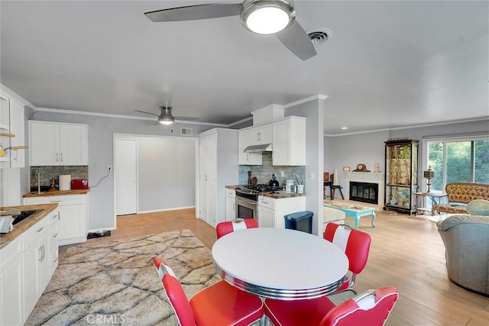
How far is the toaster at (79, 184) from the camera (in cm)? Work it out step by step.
Endpoints: (71, 184), (88, 183)
Actual span ≈ 33.0 cm
Span in pixels = √((88 - 71)² + (184 - 183)²) = 17 px
Focal length ≈ 230 px
Distance = focal length × actual span / span in pixels = 230 × 33.0 / 17 = 446.5 cm
